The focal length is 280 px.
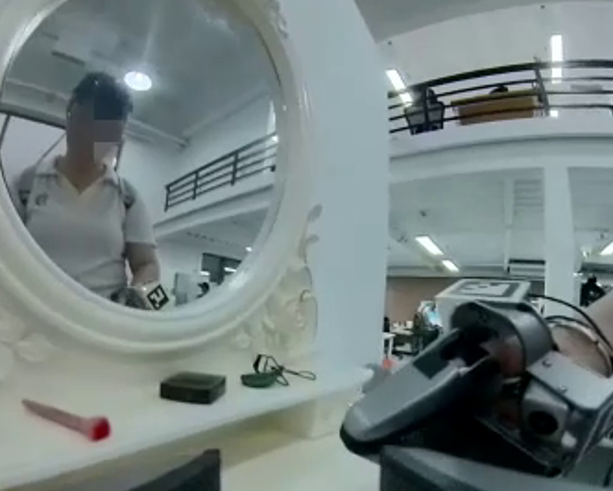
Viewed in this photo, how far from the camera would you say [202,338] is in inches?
13.01

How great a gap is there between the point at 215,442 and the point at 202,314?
188 mm

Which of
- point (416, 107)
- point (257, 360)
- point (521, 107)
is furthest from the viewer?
point (416, 107)

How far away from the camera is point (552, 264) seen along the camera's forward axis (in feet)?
6.237

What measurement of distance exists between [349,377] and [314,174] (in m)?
0.398

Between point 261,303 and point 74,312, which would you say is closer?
point 74,312

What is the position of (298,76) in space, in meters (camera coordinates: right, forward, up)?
(-0.014, 0.544, 0.341)

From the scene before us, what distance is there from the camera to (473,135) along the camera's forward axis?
268.8 cm

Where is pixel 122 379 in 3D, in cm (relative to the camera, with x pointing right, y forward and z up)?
(-20.7, 24.9, -14.0)

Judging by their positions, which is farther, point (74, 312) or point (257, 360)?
point (257, 360)

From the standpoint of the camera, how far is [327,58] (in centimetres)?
68.9

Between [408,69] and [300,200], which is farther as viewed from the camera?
[408,69]

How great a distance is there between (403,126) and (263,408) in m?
3.871

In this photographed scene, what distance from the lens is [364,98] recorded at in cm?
89.9

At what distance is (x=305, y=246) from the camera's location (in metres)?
0.540

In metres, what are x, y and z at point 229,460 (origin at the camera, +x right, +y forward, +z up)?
(-0.098, 0.273, -0.266)

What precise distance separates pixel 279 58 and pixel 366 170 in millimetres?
433

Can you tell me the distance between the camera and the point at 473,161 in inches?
106.55

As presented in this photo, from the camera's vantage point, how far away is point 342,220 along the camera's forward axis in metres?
0.696

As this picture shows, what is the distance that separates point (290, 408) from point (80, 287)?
12.88 inches

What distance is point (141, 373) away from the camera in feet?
0.878

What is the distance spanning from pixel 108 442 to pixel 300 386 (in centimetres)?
26.6

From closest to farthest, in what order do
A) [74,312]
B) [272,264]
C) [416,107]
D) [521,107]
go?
[74,312]
[272,264]
[521,107]
[416,107]
